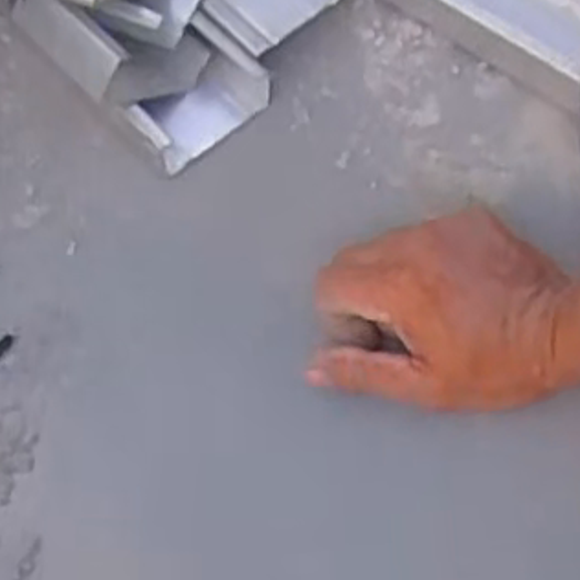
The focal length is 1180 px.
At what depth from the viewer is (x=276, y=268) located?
2.110 feet

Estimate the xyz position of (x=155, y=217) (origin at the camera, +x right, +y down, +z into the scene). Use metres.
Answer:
(-0.074, -0.040, 0.649)

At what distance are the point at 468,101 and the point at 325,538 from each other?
26.4 cm

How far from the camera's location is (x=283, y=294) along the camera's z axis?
0.639 meters

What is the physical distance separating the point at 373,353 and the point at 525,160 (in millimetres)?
160

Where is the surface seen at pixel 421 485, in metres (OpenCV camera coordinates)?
(0.066, 0.097, 0.596)

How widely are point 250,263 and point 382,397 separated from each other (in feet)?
0.359

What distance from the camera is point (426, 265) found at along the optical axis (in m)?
0.565

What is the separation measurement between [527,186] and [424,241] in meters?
0.118

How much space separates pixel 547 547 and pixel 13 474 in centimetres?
26.2

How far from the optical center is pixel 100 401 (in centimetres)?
61.2

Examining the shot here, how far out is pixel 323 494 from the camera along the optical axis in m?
0.597

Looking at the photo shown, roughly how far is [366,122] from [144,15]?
14.1cm

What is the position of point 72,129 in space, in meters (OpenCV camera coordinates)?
(-0.126, -0.094, 0.682)

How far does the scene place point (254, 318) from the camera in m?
0.635

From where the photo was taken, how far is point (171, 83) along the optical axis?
664 millimetres

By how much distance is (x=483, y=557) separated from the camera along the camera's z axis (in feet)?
1.888

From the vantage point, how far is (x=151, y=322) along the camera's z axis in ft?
2.062
